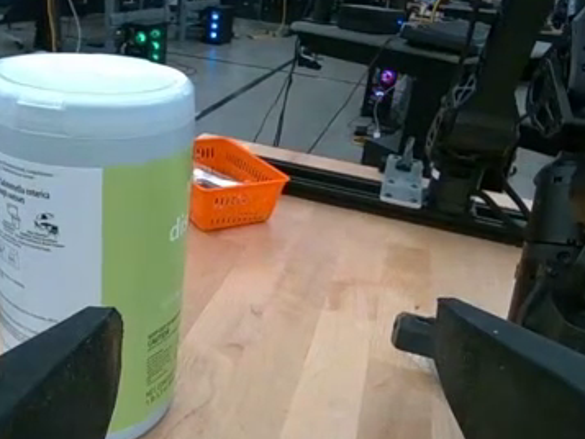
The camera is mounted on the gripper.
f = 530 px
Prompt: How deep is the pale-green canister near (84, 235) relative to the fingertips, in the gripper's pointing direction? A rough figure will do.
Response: 0.13 metres

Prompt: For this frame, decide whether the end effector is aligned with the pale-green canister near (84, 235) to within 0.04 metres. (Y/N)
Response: N

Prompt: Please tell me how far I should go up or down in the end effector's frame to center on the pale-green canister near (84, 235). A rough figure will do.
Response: down 0.03 metres

